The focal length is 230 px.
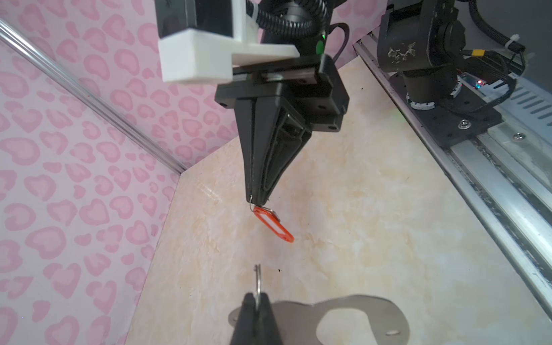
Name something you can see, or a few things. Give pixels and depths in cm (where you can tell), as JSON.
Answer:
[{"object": "orange-red tag", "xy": [274, 224], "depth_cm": 20.7}, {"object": "wire ring", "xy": [257, 277]}]

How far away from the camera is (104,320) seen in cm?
50.6

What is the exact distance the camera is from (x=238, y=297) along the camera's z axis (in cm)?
39.2

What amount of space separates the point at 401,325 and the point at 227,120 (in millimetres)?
696

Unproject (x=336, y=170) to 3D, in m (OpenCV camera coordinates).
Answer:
(0.110, -0.003, 0.432)

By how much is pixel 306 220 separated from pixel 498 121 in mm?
284

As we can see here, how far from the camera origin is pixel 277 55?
15.5cm

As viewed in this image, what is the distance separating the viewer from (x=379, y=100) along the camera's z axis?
0.471 metres

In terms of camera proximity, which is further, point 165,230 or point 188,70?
point 165,230

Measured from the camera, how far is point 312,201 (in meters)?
0.423

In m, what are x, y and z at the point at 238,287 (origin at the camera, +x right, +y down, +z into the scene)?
(-0.070, 0.197, 0.405)

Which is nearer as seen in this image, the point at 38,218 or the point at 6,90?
the point at 38,218

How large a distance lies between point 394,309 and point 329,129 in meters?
0.214

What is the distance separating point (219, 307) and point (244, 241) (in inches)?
4.75

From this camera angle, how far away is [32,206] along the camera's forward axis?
471 mm

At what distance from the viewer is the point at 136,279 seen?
60.3cm

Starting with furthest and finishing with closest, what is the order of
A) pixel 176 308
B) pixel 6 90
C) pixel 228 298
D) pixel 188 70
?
pixel 6 90 → pixel 176 308 → pixel 228 298 → pixel 188 70

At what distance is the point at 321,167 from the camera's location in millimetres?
457
